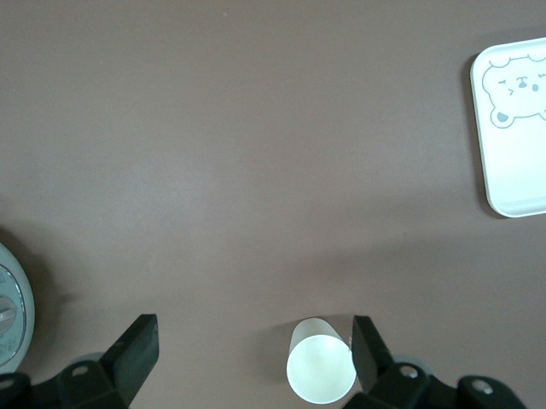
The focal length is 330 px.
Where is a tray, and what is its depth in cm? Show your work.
Position in the image: (508, 72)
Endpoints: (508, 43), (508, 216)
Span in the image = 216 - 43 = 173 px
Actual span: about 22.3 cm
Distance from the camera = focal length * actual span / span in the image = 330 * 22.3 / 173 = 42.5 cm
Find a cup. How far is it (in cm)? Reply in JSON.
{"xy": [321, 372], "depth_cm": 36.3}
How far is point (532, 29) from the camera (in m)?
0.427
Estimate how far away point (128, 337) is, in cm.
12.6
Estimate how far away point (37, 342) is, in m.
0.445
